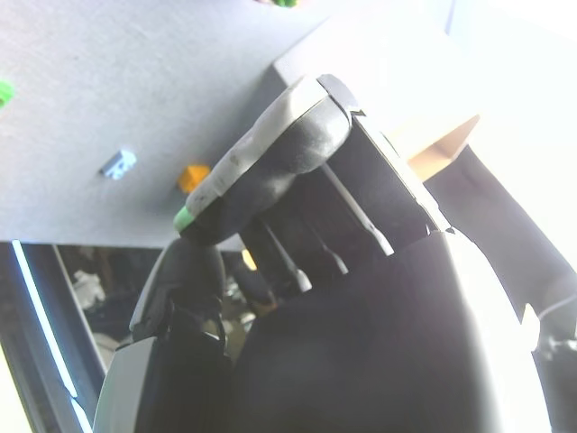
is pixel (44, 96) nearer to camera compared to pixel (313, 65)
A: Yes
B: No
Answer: A
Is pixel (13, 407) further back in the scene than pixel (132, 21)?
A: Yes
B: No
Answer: A
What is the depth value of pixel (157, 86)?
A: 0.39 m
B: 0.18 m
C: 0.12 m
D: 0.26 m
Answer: D
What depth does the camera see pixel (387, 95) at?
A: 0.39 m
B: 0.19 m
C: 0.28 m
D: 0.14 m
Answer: C
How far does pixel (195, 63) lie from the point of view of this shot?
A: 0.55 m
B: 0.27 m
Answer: B
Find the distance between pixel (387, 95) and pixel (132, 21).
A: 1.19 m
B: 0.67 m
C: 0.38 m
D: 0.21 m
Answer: D
